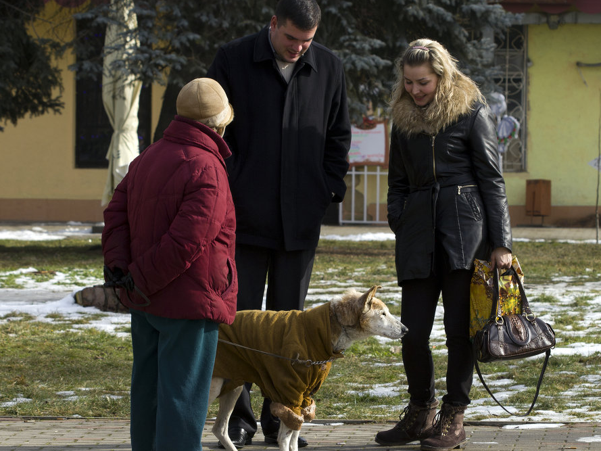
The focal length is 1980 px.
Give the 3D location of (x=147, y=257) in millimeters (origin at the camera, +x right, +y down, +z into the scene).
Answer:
(-631, 131, 8125)

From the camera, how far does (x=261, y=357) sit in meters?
9.00

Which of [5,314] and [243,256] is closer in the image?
[243,256]

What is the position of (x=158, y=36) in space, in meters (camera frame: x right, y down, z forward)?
(-1.86, -2.48, 25.97)

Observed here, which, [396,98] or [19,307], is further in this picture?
[19,307]

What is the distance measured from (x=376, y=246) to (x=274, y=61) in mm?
22464

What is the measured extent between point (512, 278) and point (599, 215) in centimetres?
3251

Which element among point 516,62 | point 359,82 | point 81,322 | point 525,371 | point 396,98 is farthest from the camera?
point 516,62

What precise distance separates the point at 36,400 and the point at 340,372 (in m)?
2.58

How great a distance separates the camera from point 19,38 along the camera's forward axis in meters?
28.8

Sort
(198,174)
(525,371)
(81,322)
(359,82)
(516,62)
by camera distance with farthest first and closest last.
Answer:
1. (516,62)
2. (359,82)
3. (81,322)
4. (525,371)
5. (198,174)

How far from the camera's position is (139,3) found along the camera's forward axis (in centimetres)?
2605

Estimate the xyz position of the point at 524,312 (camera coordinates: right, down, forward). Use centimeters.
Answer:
(108, 42, 950)

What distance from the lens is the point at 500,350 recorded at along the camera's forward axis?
9.10 m

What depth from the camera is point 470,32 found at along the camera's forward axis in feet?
97.5

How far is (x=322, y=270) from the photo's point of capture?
83.7 feet

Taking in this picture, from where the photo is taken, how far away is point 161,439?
8382 millimetres

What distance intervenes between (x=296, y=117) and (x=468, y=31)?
18.8m

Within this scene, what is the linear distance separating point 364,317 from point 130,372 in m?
4.76

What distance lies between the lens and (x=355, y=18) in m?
27.4

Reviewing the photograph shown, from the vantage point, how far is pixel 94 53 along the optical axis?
32715 millimetres

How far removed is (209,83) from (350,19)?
59.2 ft

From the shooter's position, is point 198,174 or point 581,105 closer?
point 198,174
